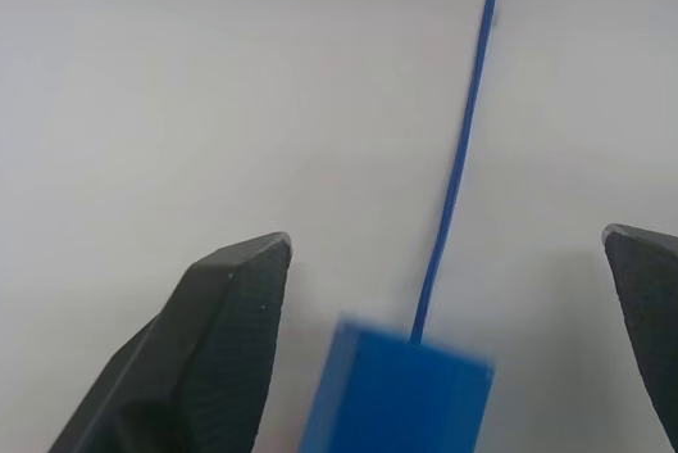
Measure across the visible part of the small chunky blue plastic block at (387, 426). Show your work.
True size ≈ 2.9 cm
Edges: (313, 405), (472, 452)
Size in pixels = √((472 - 313)² + (452 - 405)²) = 166 px
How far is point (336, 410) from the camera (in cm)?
8.2
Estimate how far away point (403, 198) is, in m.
0.121
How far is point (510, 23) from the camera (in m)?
0.134
